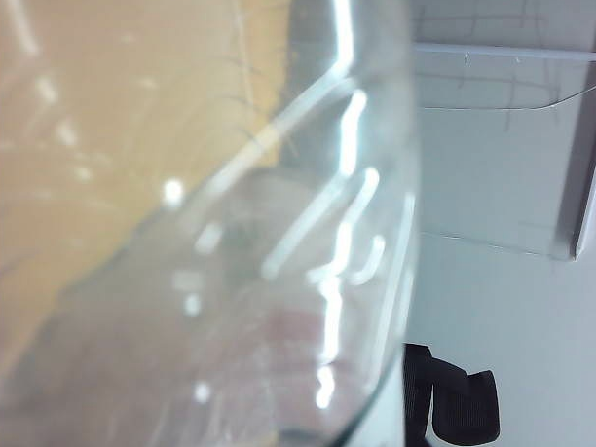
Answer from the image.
[request] How far off is the spot at pixel (x=551, y=164) from whoever took this picture? Roughly is fine. Spell it out.
[reply] One hundred forty-six centimetres
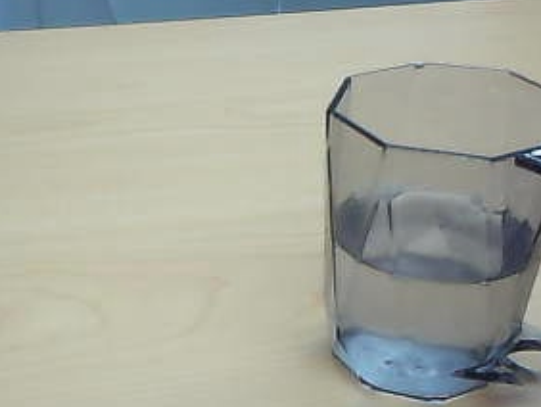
[request] How far off is the spot at pixel (x=263, y=127) from whoever took this picture? Roughly is fine. Spell it out.
[reply] Fifty-four centimetres
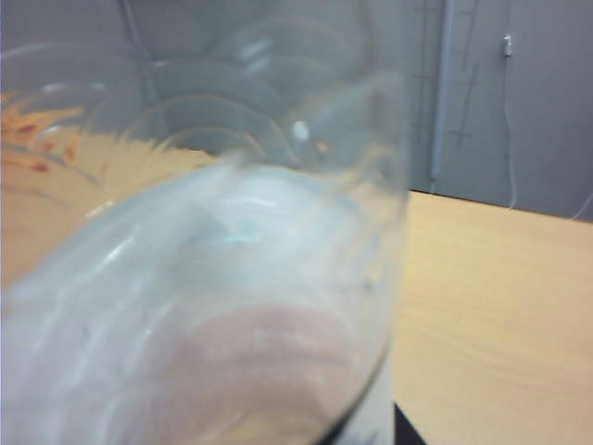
[request] How far off is the spot at pixel (x=454, y=86) from whoever took this picture? Roughly is fine. Spell it out.
[reply] One hundred fifty-seven centimetres
